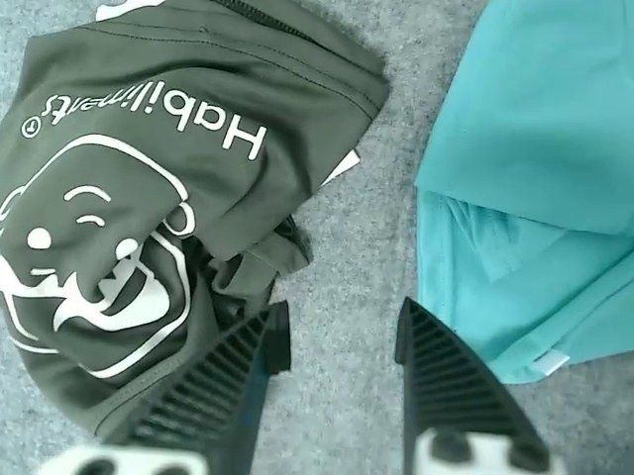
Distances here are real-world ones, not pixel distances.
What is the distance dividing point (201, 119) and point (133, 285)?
90 mm

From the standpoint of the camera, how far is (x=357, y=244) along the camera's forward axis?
0.828ft

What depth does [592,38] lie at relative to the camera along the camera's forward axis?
22.7 centimetres

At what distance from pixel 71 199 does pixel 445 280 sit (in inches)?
7.52

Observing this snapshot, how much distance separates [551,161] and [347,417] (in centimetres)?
17.8

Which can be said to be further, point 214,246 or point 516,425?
point 214,246

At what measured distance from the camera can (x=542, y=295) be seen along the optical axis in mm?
238

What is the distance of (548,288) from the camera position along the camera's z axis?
0.24 meters

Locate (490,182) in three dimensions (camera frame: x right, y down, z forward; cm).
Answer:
(9.2, -3.0, 23.6)

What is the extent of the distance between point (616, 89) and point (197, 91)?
0.691 feet

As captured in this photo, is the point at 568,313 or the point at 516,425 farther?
the point at 568,313

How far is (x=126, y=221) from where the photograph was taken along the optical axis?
207 millimetres

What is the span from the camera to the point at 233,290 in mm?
242

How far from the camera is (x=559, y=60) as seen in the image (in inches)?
9.06

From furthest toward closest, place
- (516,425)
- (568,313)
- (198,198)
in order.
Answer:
(568,313) > (198,198) > (516,425)

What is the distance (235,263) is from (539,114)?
17.9cm

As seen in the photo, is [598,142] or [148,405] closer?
[148,405]

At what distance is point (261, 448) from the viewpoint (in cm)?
27.0

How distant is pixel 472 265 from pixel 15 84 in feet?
0.98

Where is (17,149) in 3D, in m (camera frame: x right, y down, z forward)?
(-0.157, -0.047, 0.236)

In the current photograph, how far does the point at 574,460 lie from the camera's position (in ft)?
0.79

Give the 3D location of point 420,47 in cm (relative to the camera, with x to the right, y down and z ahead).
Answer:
(5.6, -10.3, 24.0)

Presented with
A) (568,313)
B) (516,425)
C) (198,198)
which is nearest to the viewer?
(516,425)
